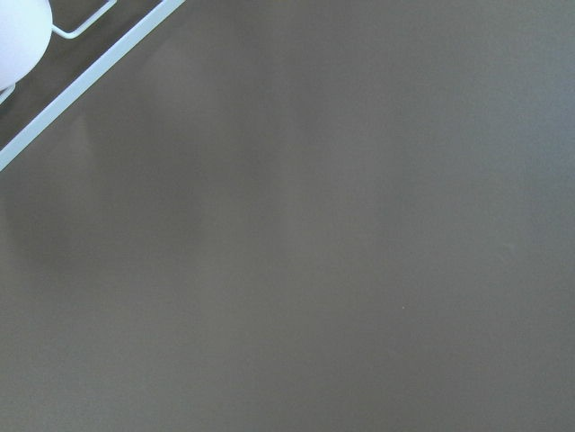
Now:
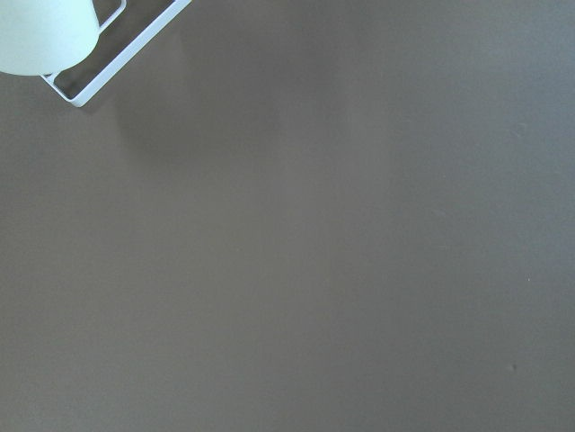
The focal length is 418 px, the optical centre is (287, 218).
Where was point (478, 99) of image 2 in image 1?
[452, 209]
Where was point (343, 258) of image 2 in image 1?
[270, 400]
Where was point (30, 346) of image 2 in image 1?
out of view
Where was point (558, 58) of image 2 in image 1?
[561, 160]
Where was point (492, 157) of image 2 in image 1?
[465, 284]
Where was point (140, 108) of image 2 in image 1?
[35, 206]
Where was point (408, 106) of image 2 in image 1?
[362, 216]
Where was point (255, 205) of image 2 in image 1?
[167, 330]
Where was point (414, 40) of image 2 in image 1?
[375, 131]
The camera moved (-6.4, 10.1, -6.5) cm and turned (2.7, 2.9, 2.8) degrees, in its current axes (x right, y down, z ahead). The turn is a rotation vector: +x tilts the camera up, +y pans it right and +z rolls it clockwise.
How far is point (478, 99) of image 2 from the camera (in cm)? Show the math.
In image 1: (452, 209)
Lens distortion: small
Without the rotation = (452, 209) rotated by (-2.7, -2.9, -2.8) degrees = (428, 221)
Shift in y = 221 - 99 = 122 px
Pixels from centre = 221 - 218 = 3 px
Depth = (focal length · move down - pixels from centre · move ahead) / shift = (418 · 10.1 - 3 · (-6.5)) / 122 = (4221.8 - (-19.5)) / 122 = 4241.3 / 122 = 34.8 cm
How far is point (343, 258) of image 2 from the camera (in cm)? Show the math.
In image 1: (270, 400)
Lens distortion: small
Without the rotation = (270, 400) rotated by (-2.7, -2.9, -2.8) degrees = (258, 426)
Shift in y = 426 - 258 = 168 px
Pixels from centre = 426 - 218 = 208 px
Depth = (focal length · move down - pixels from centre · move ahead) / shift = (418 · 10.1 - 208 · (-6.5)) / 168 = (4221.8 - (-1352)) / 168 = 5573.8 / 168 = 33.2 cm
